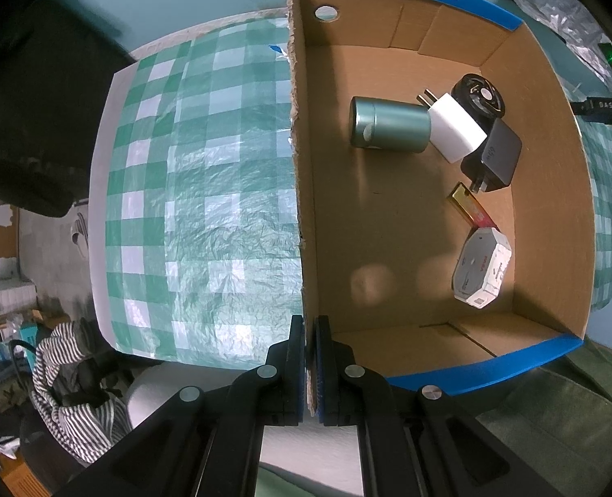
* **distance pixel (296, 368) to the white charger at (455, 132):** 20.3cm
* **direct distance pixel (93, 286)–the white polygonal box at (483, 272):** 41.2cm
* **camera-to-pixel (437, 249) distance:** 20.5cm
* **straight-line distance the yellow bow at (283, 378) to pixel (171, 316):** yellow bow not visible
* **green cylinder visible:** yes
